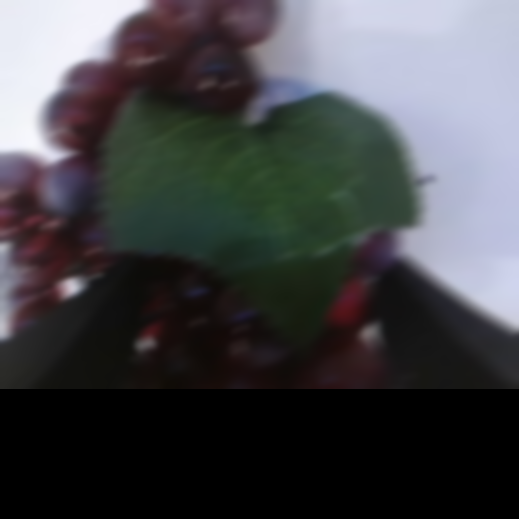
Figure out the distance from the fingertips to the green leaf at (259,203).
1.9 inches.
